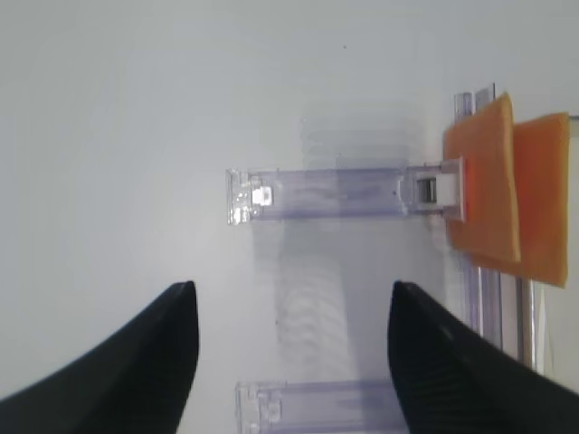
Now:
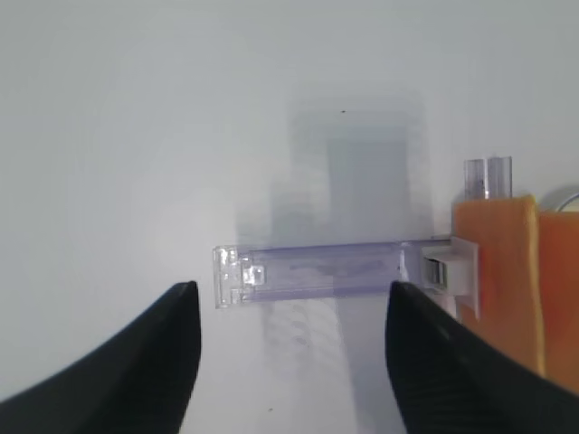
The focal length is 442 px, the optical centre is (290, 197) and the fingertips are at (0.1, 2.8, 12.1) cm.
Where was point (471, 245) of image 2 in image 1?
[457, 160]
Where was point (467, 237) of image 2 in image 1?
[454, 156]
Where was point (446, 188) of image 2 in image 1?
[437, 122]
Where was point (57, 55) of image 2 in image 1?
out of view
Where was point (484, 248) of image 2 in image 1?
[468, 159]
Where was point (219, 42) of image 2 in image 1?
out of view
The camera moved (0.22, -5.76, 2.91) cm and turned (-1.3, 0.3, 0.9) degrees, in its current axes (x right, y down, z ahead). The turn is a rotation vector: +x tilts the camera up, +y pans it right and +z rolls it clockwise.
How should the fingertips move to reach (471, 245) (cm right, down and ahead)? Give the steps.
Match in image 1: (457, 160)
Lens distortion: small
Corrected for the turn = (457, 160) rotated by (1.3, -0.3, -0.9) degrees = (454, 147)
Shift in y = 147 − 245 = -98 px
Pixels from centre = 147 − 197 = -50 px
Depth = (focal length × move down − pixels from centre × move ahead) / shift = (442 × (-5.76) − (-50) × 2.91) / (-98) = (-2545.92 − (-145.5)) / (-98) = -2400.42 / (-98) = 24.5 cm
Right of the camera = (x − centre x) × depth / focal length = (471 − 290) × 24.5 / 442 = 10.0 cm
Down from the camera = (y − centre y) × depth / focal length = (245 − 197) × 24.5 / 442 = 2.7 cm
Offset = (right, down, depth) − fingertips = (10.0, 2.7, 24.5) − (0.1, 2.8, 12.1) = (9.9, -0.1, 12.4) cm
Between the fingers? no
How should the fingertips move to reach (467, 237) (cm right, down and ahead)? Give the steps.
Match in image 1: (454, 156)
Lens distortion: small
Corrected for the turn = (454, 156) rotated by (1.3, -0.3, -0.9) degrees = (451, 143)
Shift in y = 143 − 237 = -94 px
Pixels from centre = 143 − 197 = -54 px
Depth = (focal length × move down − pixels from centre × move ahead) / shift = (442 × (-5.76) − (-54) × 2.91) / (-94) = (-2545.92 − (-157.14)) / (-94) = -2388.78 / (-94) = 25.4 cm
Right of the camera = (x − centre x) × depth / focal length = (467 − 290) × 25.4 / 442 = 10.2 cm
Down from the camera = (y − centre y) × depth / focal length = (237 − 197) × 25.4 / 442 = 2.3 cm
Offset = (right, down, depth) − fingertips = (10.2, 2.3, 25.4) − (0.1, 2.8, 12.1) = (10.1, -0.5, 13.3) cm
Between the fingers? no
